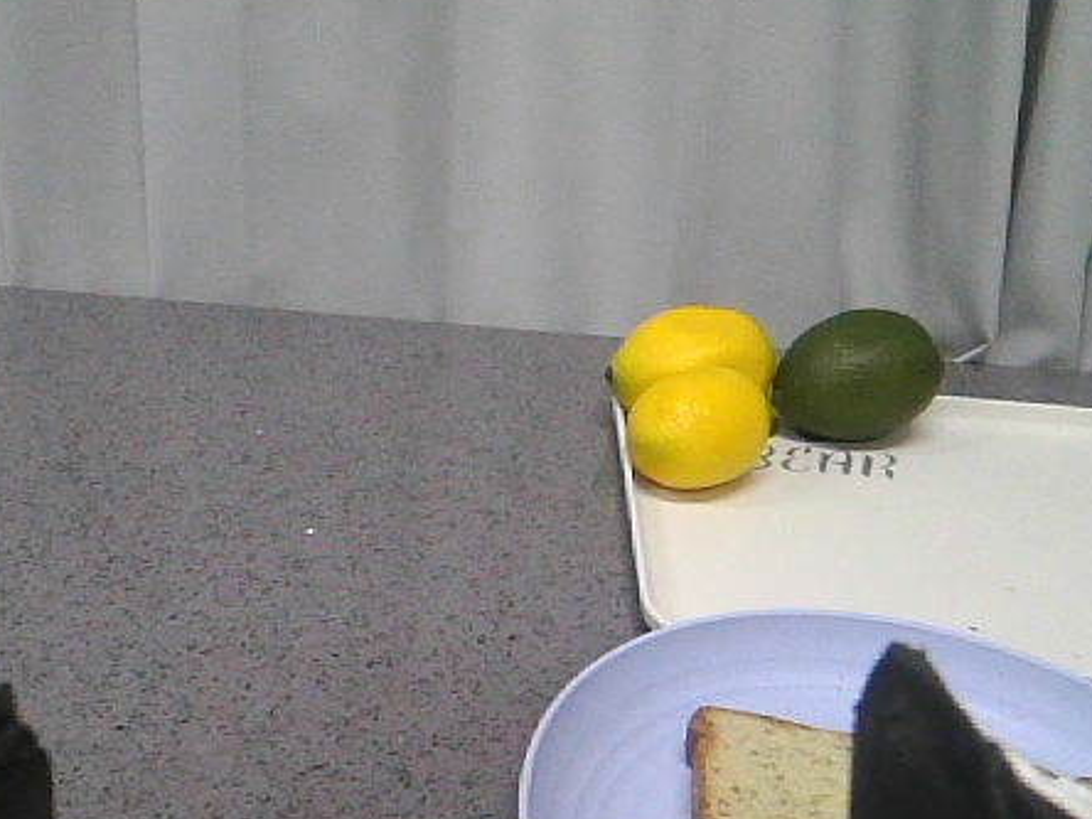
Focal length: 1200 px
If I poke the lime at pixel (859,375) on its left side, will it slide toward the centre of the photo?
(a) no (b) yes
(a)
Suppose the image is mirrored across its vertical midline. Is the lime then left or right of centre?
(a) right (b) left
(b)
